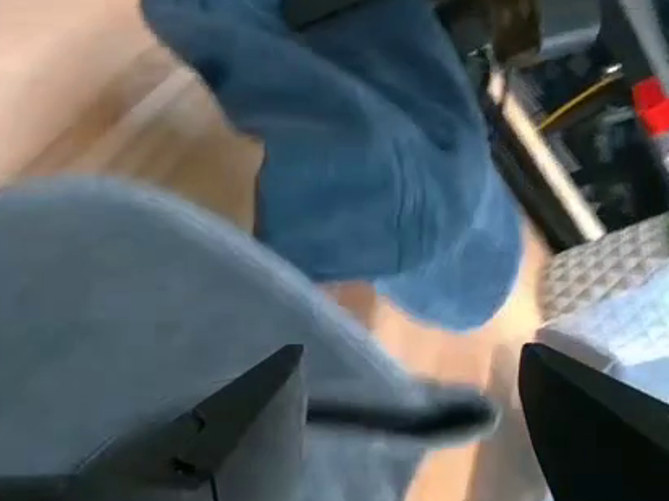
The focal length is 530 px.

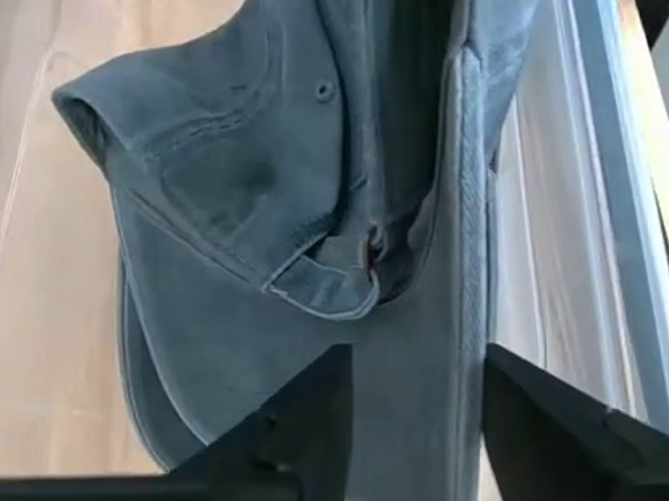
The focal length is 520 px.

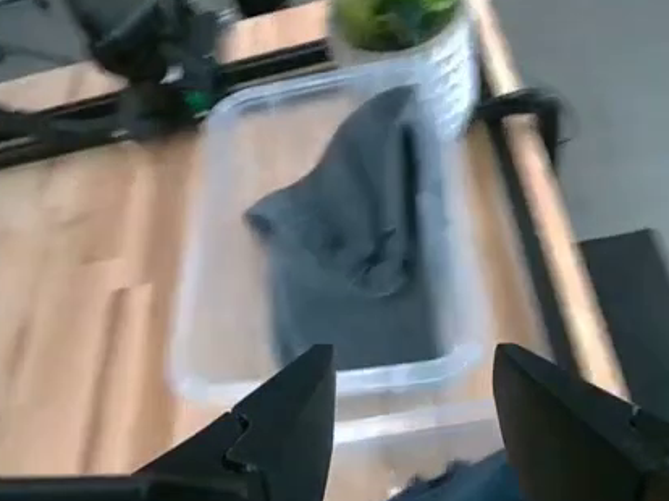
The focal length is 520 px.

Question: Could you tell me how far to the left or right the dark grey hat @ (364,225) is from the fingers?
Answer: 1.8 centimeters to the left

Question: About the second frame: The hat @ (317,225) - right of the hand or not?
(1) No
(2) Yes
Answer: 1

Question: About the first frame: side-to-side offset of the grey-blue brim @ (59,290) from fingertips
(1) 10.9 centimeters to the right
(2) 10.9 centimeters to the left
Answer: 2

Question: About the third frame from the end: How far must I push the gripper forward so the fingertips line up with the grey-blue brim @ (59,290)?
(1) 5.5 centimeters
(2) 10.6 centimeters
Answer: 1

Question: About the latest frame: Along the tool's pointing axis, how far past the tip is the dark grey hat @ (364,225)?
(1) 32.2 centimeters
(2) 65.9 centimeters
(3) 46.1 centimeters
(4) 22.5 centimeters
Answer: 1

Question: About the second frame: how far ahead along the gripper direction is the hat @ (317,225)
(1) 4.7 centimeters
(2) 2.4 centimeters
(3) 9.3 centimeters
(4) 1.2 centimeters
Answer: 1

